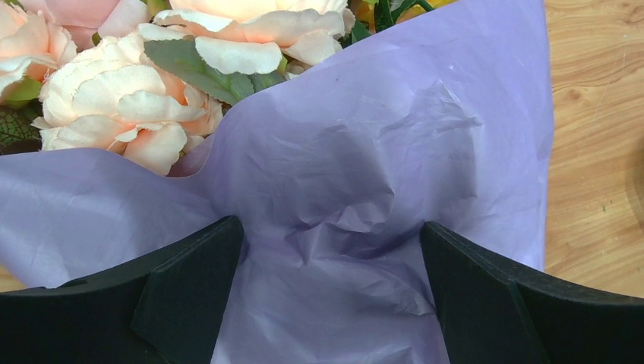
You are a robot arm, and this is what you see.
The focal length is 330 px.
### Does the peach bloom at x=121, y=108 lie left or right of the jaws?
left

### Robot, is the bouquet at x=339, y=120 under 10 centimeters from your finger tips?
yes

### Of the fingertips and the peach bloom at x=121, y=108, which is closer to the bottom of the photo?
the fingertips

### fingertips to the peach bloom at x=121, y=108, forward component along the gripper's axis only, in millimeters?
10

